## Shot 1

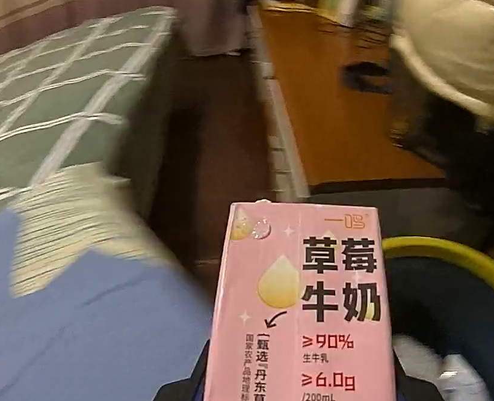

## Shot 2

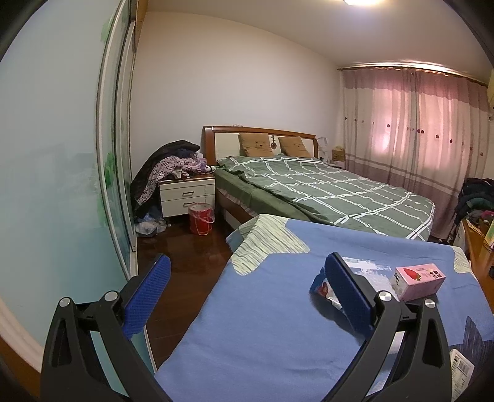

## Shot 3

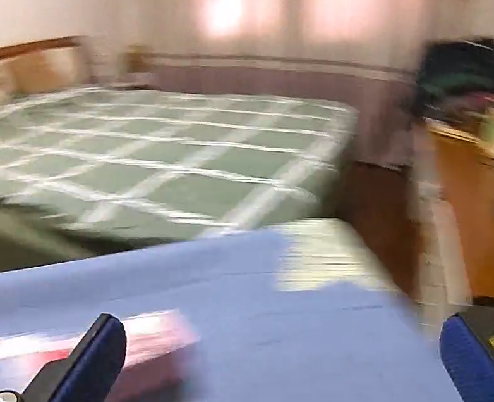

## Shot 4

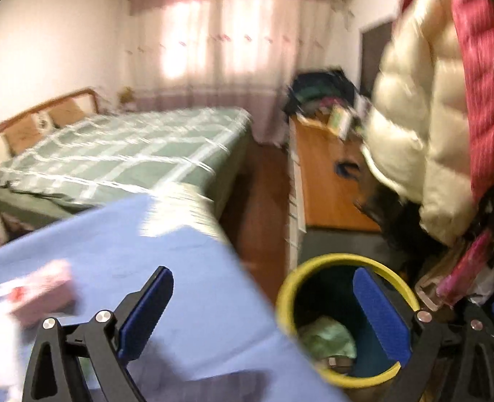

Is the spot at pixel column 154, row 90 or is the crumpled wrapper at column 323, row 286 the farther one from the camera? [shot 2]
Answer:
The spot at pixel column 154, row 90.
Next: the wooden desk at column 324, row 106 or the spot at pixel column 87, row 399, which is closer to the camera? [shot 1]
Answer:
The spot at pixel column 87, row 399 is the nearer one.
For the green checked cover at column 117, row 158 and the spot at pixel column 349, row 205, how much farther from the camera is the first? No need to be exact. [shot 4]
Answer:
I'd say 37 centimeters.
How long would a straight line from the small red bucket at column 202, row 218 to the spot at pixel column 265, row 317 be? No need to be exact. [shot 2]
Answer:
It's about 163 centimeters.
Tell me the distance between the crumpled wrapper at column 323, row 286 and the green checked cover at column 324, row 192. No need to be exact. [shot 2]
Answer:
They're about 129 centimeters apart.
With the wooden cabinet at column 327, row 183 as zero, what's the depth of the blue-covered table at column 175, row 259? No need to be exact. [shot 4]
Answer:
Estimated -56 centimeters.
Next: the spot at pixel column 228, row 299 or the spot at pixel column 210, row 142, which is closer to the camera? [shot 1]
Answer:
The spot at pixel column 228, row 299 is closer.
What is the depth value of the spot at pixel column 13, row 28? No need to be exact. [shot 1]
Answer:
Depth: 233 centimeters.
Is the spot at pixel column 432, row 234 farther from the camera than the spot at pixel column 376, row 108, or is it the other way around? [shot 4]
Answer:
The spot at pixel column 376, row 108 is more distant.
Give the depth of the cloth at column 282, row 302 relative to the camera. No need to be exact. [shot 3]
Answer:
Approximately 37 centimeters.
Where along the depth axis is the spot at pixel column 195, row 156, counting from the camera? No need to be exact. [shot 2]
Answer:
It's roughly 191 centimeters from the lens.
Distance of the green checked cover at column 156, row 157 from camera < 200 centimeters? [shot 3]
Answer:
Yes.
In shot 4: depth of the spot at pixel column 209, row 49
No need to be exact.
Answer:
Around 238 centimeters.
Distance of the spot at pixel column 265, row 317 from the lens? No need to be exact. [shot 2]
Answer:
The spot at pixel column 265, row 317 sits about 20 centimeters away.
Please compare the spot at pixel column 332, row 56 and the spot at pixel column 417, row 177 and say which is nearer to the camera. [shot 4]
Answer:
The nearer one is the spot at pixel column 417, row 177.
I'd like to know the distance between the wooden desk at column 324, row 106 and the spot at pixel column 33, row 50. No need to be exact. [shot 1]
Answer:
I'd say 172 centimeters.
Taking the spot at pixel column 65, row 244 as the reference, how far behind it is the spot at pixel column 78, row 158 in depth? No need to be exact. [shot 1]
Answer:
45 centimeters.
